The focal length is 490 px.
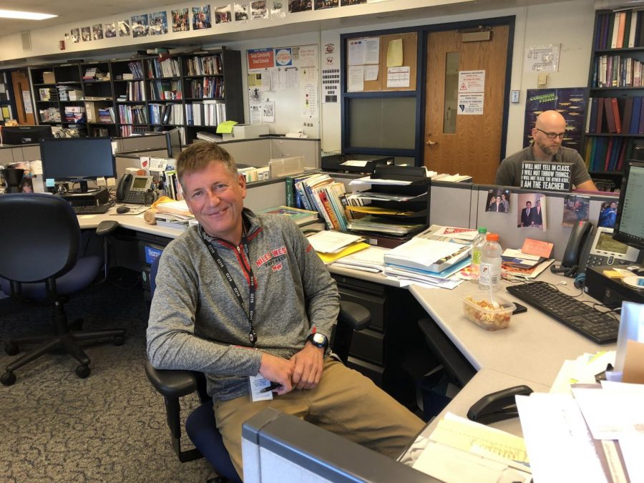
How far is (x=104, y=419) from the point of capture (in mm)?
2215

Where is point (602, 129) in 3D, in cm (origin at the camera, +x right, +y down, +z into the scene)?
(230, -92, 399)

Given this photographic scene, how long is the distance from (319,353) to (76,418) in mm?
1400

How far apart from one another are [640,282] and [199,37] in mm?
5609

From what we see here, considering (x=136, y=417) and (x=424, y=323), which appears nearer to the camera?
(x=424, y=323)

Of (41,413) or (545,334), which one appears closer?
(545,334)

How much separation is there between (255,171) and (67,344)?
1.43 metres

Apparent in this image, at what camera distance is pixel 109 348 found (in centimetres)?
290

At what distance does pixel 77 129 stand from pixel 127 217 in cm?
615

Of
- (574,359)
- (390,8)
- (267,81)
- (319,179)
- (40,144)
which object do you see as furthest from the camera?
(267,81)

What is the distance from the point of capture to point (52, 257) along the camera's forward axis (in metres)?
2.44

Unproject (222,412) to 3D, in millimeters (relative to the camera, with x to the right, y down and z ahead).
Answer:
(-280, 479, 1365)

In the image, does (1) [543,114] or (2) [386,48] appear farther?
(2) [386,48]

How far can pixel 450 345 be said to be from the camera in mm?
1616

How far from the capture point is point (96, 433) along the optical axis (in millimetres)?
2123

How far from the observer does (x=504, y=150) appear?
464 cm

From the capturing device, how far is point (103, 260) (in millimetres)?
2834

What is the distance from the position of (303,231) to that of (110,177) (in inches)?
70.4

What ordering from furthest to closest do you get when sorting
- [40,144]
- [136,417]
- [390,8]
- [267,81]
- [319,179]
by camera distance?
[267,81], [390,8], [40,144], [319,179], [136,417]

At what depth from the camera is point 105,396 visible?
2.40 metres

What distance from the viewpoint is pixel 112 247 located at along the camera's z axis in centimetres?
380

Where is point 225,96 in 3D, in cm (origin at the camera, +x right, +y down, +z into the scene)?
(-121, -181, 611)

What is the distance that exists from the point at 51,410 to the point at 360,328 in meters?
1.65
